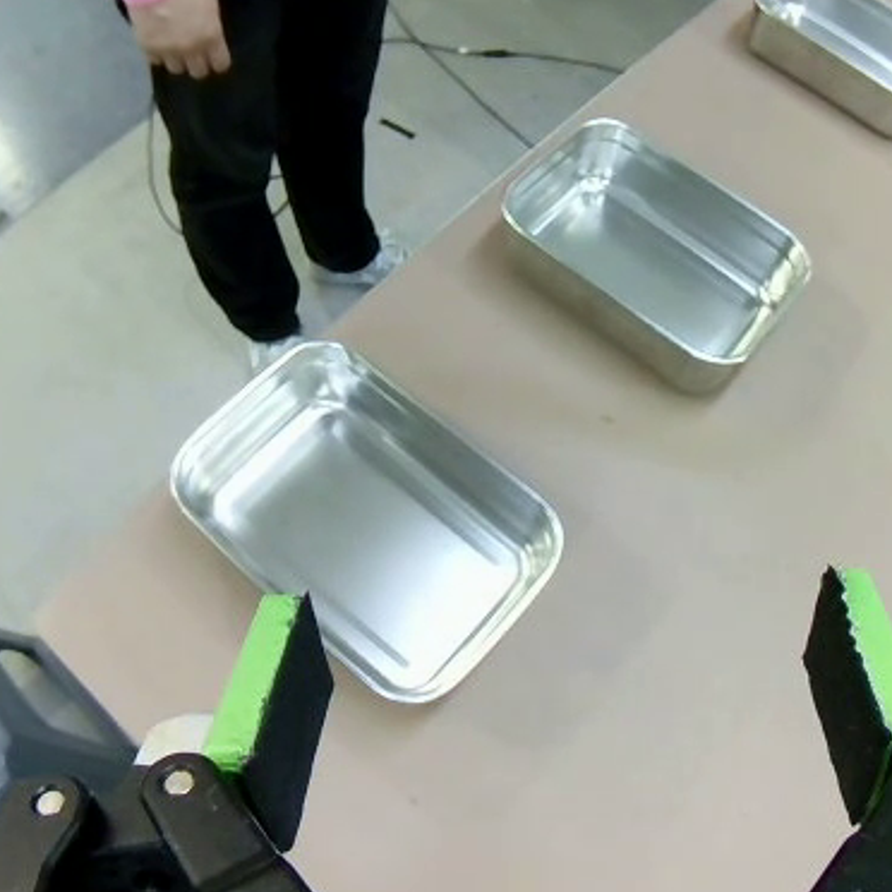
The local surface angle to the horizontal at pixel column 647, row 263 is 0°.
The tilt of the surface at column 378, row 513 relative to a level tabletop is 2°.
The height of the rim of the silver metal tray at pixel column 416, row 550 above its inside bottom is 52 mm.
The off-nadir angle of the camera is 25°.
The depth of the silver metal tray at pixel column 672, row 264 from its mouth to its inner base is 53 mm.
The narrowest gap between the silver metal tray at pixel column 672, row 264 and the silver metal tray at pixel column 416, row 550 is 119 mm.
